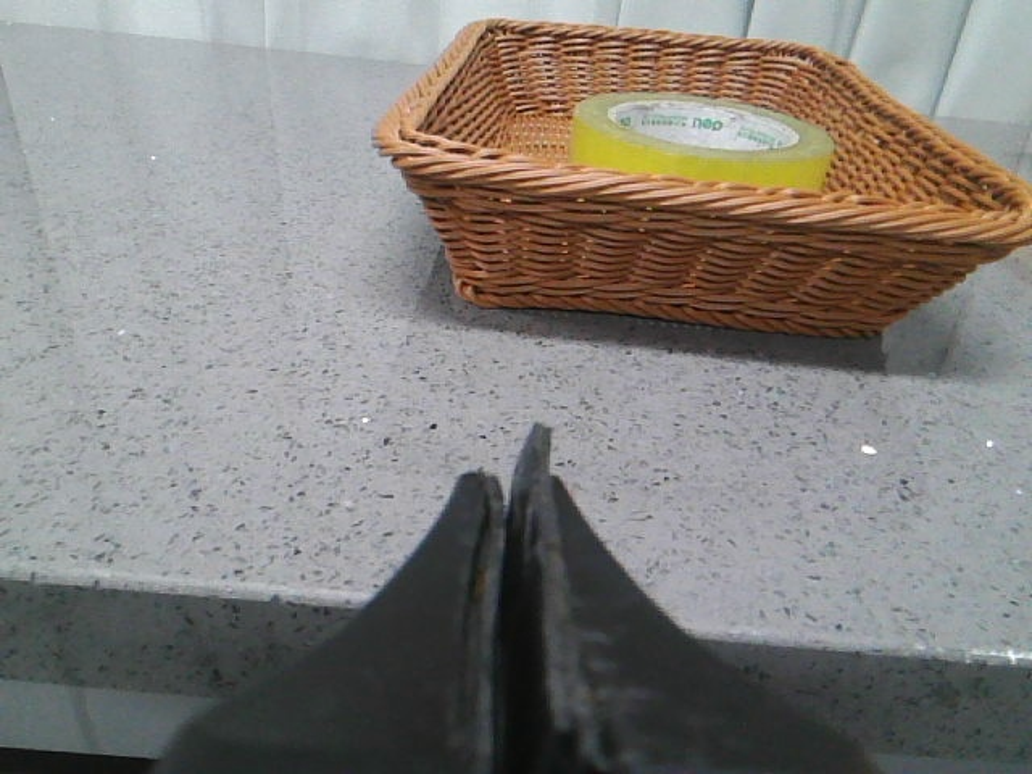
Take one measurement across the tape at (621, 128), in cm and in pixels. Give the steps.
Physical size ≈ 10.4 cm
Edges: (572, 123), (832, 152)
Size in the image = √((832 − 572)² + (152 − 123)²) = 262 px
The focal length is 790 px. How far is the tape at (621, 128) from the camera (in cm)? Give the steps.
Depth = focal length × physical size / size in the image = 790 × 10.4 / 262 = 31.4 cm
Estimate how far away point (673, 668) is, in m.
0.064
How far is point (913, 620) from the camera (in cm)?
19.2
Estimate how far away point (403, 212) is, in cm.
40.0
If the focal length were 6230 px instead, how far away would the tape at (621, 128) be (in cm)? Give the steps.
Depth = focal length × physical size / size in the image = 6230 × 10.4 / 262 = 247.3 cm
